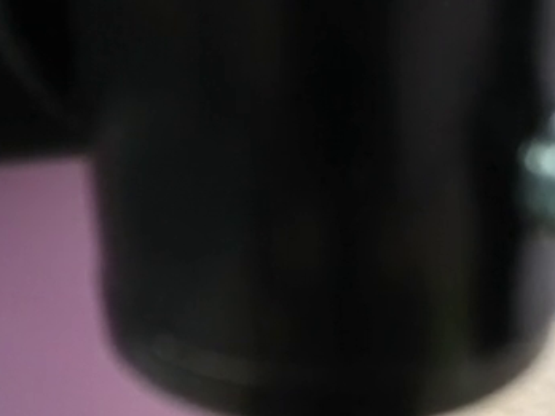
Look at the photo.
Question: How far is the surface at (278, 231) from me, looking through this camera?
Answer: Approximately 71mm

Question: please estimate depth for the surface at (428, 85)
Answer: Approximately 66mm

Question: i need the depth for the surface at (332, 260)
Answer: Approximately 72mm

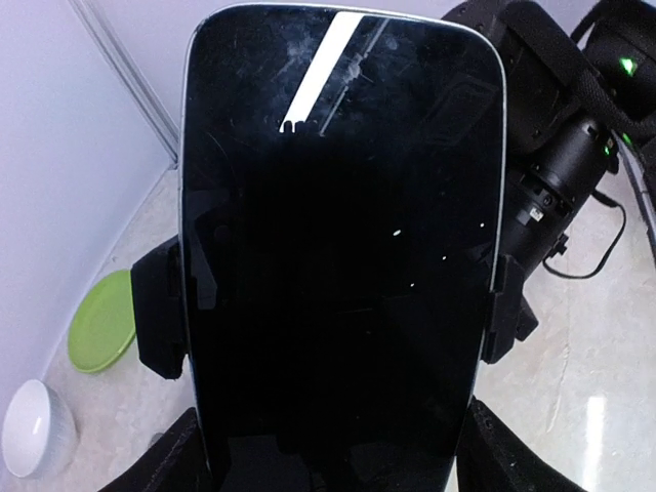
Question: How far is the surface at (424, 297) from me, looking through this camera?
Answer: Approximately 74mm

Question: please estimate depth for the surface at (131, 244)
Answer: Approximately 504mm

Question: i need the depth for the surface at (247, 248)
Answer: Approximately 69mm

